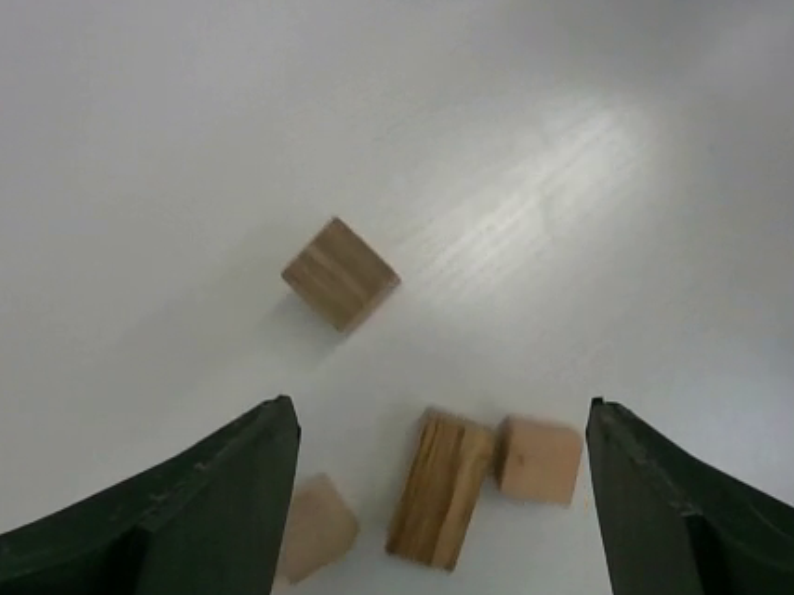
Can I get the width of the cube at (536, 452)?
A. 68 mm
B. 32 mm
B. 32 mm

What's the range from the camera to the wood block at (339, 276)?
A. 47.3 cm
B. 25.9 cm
B. 25.9 cm

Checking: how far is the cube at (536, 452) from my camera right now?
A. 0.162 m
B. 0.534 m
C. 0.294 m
C. 0.294 m

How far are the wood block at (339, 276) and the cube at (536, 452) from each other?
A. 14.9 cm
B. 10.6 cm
B. 10.6 cm

